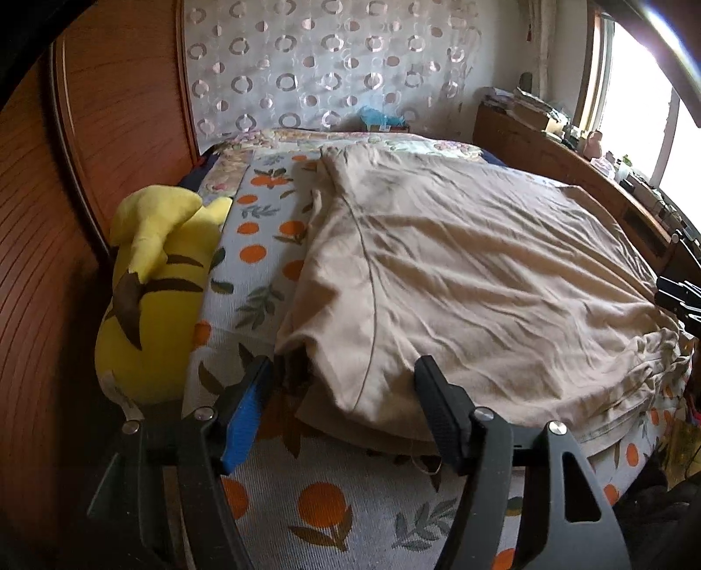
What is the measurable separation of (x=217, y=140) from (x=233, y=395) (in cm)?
208.3

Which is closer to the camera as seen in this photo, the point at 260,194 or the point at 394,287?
the point at 394,287

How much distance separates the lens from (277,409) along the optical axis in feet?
0.375

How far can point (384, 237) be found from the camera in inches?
6.84

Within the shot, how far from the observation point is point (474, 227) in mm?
189

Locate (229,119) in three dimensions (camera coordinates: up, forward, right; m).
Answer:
(1.241, 1.482, -0.799)

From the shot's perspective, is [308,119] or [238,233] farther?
[308,119]

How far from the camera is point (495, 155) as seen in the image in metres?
1.602

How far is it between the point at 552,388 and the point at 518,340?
36 mm

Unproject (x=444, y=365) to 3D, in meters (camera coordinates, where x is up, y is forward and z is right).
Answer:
(-0.033, 0.122, 0.049)

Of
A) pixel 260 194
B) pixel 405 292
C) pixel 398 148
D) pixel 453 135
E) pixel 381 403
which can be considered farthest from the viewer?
pixel 453 135

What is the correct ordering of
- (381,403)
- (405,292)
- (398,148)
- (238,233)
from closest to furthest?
(381,403)
(405,292)
(238,233)
(398,148)

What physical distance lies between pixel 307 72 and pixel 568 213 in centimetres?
182.8

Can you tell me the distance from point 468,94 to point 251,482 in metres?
2.387

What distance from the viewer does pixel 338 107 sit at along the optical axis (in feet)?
5.163

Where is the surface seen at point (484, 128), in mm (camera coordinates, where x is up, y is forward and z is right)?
(1315, 1613, 1106)

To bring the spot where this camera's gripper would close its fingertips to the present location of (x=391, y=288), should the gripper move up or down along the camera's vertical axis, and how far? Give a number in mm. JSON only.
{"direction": "up", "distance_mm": 39}

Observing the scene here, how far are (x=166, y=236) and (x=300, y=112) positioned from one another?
1.736 meters

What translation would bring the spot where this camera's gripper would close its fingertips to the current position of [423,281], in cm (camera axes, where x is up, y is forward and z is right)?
(4.3, 2.1, 4.6)

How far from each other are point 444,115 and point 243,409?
89.08 inches

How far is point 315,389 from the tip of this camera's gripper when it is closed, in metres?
0.019

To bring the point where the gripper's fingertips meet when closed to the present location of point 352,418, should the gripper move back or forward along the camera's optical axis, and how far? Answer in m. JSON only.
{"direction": "back", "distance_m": 0.033}

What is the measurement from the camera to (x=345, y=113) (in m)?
1.618

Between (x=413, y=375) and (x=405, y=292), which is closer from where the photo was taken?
(x=413, y=375)

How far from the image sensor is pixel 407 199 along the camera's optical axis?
0.210 meters

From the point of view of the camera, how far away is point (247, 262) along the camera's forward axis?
17.5cm

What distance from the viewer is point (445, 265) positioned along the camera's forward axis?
0.165 metres
